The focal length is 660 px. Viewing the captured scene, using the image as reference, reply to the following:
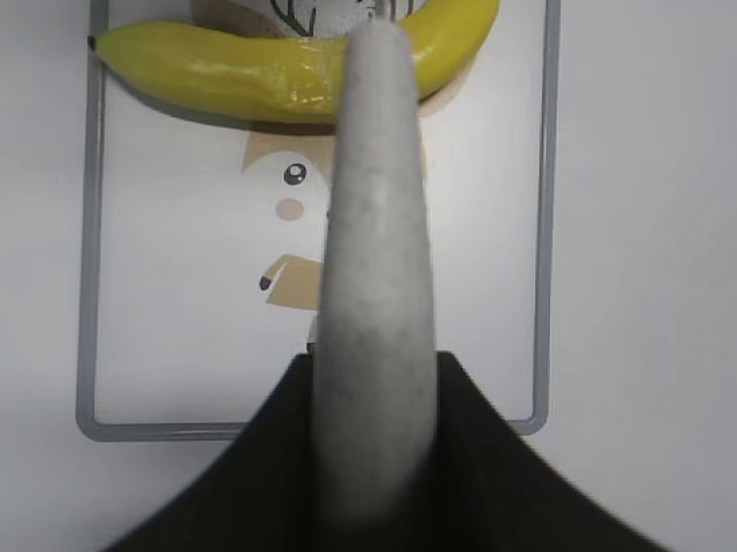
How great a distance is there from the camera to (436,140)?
0.32 meters

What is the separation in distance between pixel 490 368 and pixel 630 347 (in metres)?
0.07

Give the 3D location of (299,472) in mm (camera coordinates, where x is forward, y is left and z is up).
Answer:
(84, 9, -25)

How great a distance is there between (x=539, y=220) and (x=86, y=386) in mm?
227

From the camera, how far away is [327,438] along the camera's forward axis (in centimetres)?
9.0

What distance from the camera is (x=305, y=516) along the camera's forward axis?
8.9 centimetres

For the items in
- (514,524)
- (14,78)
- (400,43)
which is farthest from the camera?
(14,78)

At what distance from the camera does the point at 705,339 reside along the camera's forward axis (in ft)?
1.10

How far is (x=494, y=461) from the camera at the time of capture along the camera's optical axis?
82 mm

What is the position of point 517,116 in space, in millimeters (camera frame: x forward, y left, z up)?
(321, -73, 78)

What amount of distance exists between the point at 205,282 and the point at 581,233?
185 mm

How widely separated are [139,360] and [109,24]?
0.15 metres

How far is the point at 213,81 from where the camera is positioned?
0.912ft

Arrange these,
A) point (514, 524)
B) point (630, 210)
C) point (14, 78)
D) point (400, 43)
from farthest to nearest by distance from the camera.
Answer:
point (630, 210) > point (14, 78) > point (400, 43) > point (514, 524)

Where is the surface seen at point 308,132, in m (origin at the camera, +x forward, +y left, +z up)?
(0.311, 0.028, 0.068)

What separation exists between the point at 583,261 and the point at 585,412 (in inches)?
3.02

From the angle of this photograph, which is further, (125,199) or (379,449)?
(125,199)

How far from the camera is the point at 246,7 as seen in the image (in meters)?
0.31

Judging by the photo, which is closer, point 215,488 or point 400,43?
point 215,488

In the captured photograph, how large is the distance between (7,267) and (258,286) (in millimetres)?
112

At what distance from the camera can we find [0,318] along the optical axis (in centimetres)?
30.5

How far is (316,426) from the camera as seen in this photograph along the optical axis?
9.3 centimetres
